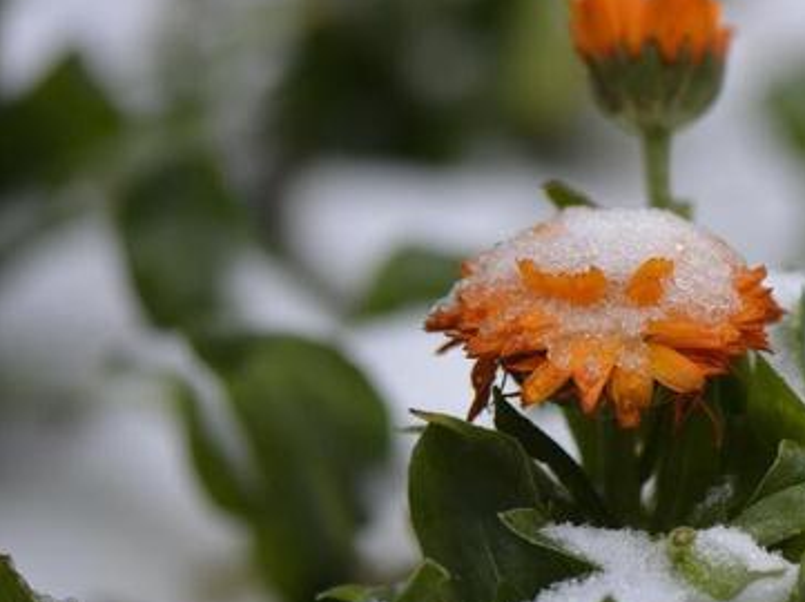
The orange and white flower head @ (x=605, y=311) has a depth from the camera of 36.0cm.
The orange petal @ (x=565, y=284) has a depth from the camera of 35.9cm.
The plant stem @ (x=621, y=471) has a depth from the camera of 38.9cm.
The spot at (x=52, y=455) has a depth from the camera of 52.9cm.
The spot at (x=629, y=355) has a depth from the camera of 35.3cm.
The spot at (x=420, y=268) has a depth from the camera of 53.0cm.
